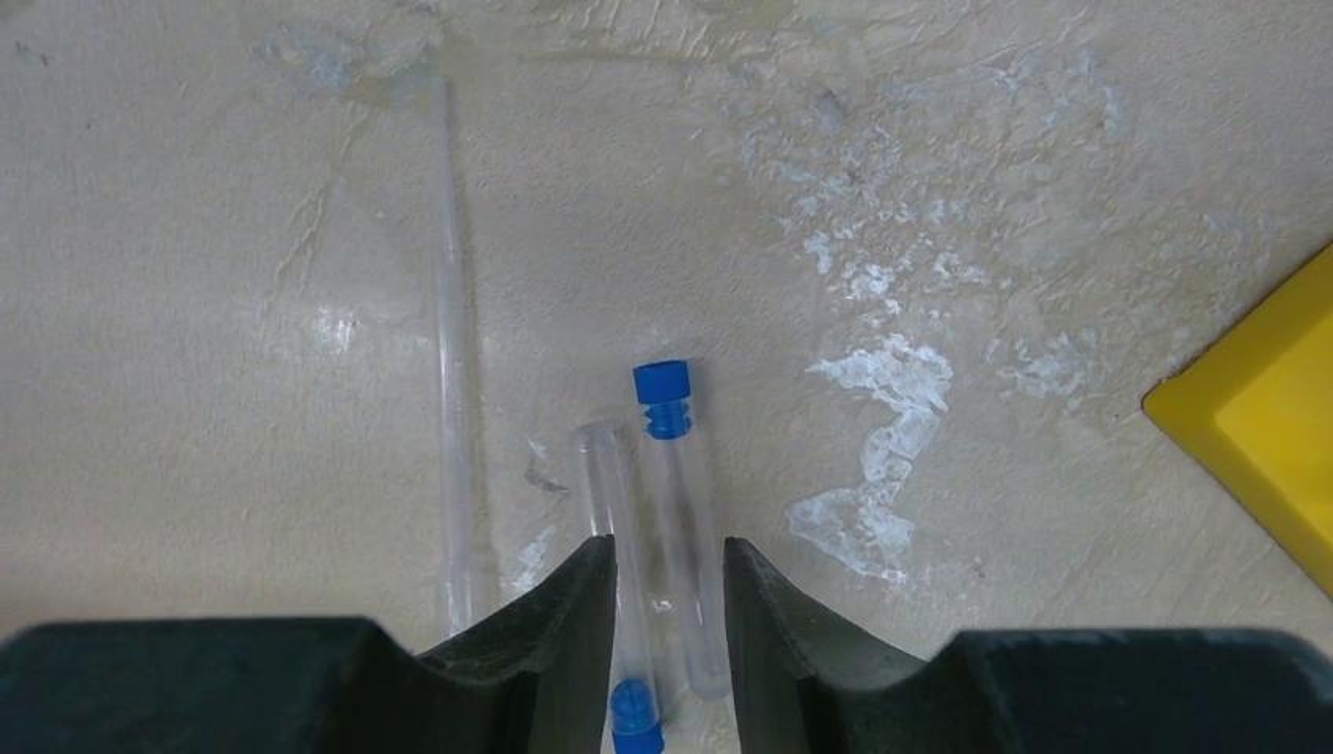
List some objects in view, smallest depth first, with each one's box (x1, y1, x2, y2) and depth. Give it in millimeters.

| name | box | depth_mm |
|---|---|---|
| yellow box | [1144, 245, 1333, 597] | 145 |
| clear tube with blue cap | [633, 360, 731, 701] | 168 |
| clear tube with blue cap | [569, 421, 663, 754] | 170 |
| clear plastic pipette | [432, 79, 484, 638] | 176 |

